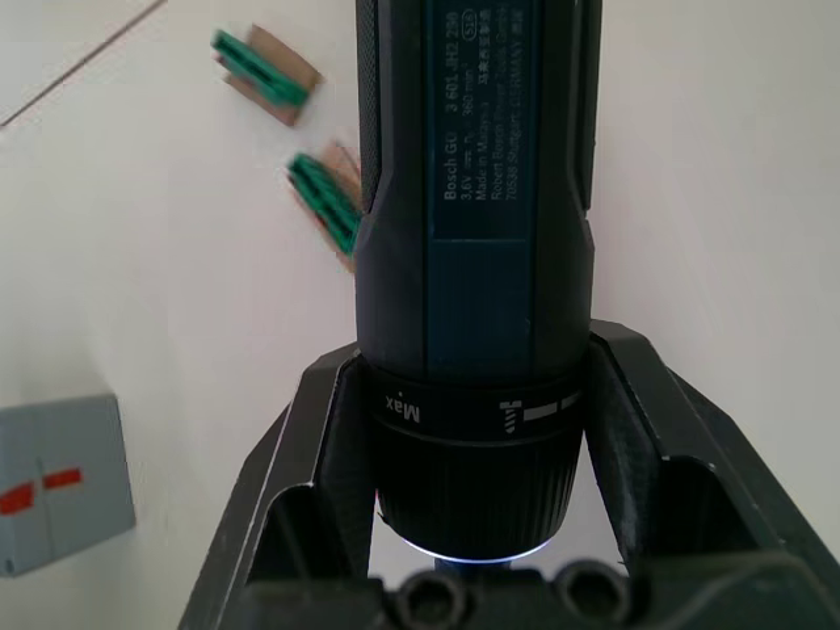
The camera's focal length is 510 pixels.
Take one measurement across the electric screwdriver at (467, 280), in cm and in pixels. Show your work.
True size ≈ 3.5 cm
Edges: (356, 279), (590, 282)
Apparent size = √((590 − 356)² + (282 − 279)²) = 234 px
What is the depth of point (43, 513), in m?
0.23
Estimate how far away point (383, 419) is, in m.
0.08
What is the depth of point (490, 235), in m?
0.07
